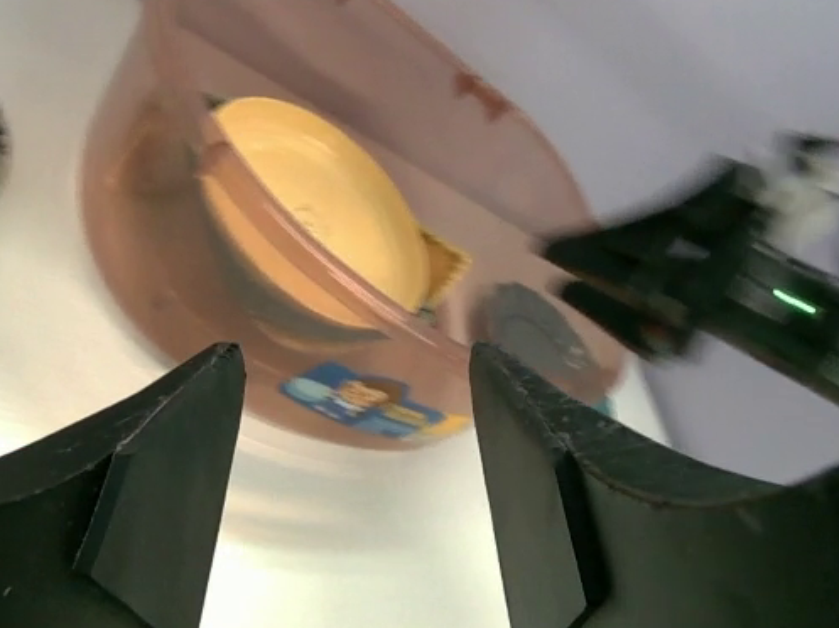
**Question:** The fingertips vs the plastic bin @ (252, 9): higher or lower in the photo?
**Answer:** Lower

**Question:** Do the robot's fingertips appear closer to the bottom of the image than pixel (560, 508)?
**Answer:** No

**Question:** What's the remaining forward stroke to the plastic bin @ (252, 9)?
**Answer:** 15.7in

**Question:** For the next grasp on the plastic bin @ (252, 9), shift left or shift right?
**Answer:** Left

